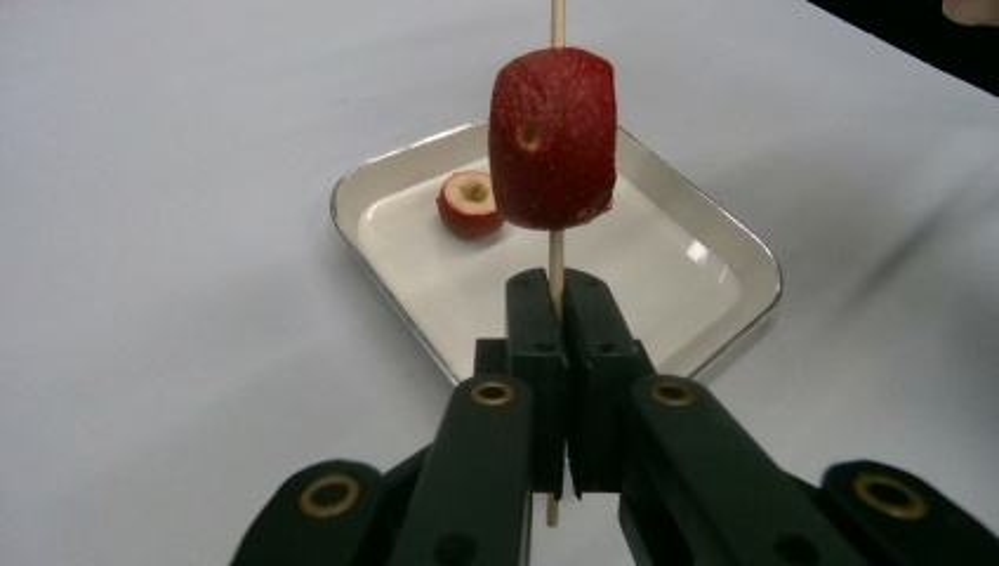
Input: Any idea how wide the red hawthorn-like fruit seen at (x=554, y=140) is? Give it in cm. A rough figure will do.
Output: around 2 centimetres
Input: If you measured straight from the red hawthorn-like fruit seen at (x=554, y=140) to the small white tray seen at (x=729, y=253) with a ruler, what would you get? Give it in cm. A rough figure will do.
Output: around 18 centimetres
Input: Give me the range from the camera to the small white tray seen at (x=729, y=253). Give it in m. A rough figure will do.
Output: around 0.23 metres
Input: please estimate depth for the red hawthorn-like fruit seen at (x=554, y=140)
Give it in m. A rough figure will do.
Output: around 0.08 metres
